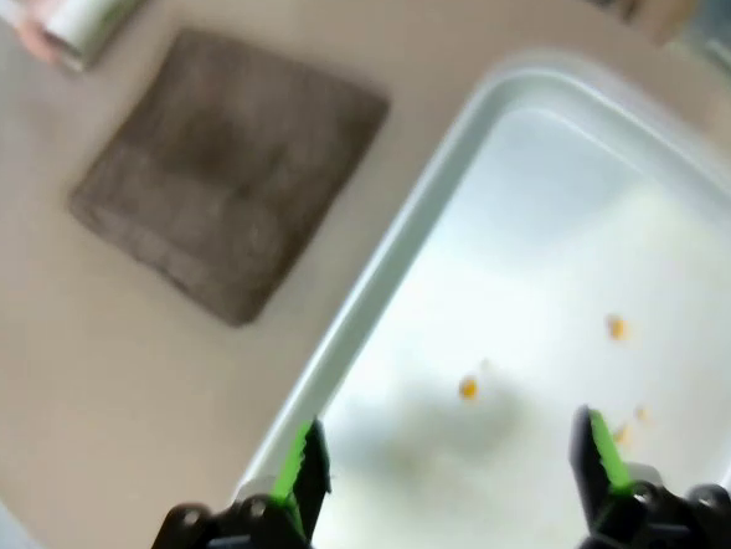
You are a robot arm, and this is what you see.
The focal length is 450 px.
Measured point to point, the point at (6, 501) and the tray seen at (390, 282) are 35.1 cm apart.
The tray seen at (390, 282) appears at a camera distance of 23.9 cm.
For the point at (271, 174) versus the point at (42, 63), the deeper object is the point at (42, 63).
